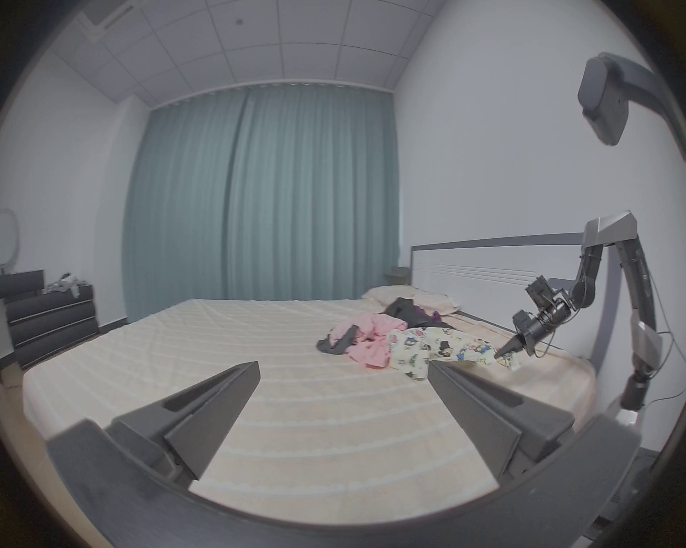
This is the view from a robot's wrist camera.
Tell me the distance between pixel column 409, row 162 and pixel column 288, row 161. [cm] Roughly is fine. 121 cm
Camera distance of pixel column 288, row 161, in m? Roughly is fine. 1.66 m
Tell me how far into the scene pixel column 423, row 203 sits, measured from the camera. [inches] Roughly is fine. 57 in
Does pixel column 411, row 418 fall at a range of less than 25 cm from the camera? No
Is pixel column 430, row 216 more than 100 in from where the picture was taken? No
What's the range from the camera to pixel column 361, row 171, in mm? 1782 mm
